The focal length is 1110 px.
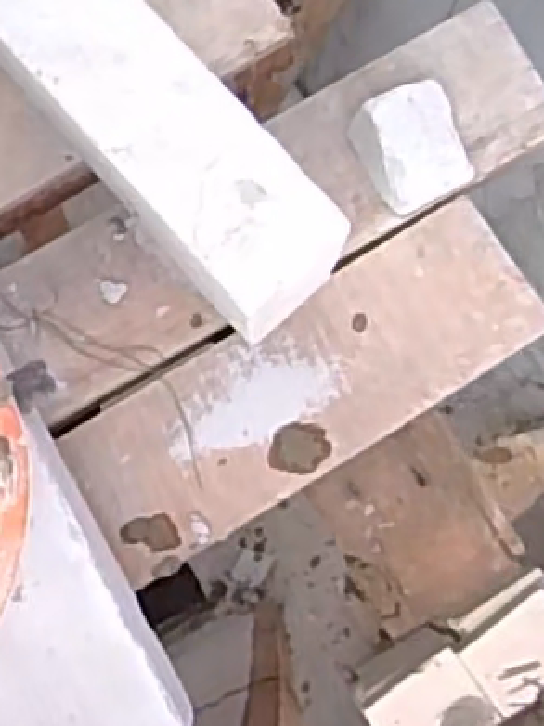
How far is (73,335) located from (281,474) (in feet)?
0.570

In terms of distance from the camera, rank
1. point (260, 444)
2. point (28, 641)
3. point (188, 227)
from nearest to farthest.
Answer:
1. point (188, 227)
2. point (28, 641)
3. point (260, 444)

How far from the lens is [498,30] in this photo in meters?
0.795

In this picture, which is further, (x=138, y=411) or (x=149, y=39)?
(x=138, y=411)

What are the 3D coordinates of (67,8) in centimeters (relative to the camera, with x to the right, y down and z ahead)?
(-11.3, -19.6, 59.5)

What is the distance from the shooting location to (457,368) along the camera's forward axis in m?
0.789

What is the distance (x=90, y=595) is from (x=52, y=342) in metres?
0.182

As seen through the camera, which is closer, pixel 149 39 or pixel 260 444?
pixel 149 39

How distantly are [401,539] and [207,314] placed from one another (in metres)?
0.219

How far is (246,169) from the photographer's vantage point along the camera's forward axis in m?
0.585

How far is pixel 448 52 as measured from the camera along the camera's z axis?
79.9cm

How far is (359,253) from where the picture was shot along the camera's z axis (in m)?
0.801

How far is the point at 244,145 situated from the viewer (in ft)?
1.926

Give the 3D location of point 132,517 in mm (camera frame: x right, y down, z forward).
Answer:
(-96, 105, 778)

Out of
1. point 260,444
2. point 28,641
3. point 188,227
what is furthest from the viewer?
point 260,444

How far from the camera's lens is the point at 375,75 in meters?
0.791

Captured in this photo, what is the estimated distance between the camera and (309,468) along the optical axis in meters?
0.780

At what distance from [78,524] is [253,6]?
1.274 ft

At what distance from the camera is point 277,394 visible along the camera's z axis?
30.94 inches

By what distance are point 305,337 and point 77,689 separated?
27.7 cm

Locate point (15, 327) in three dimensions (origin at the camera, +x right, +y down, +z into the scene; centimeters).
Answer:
(-18.0, -2.5, 77.7)

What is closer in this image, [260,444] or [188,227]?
[188,227]

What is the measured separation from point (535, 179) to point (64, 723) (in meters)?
1.296
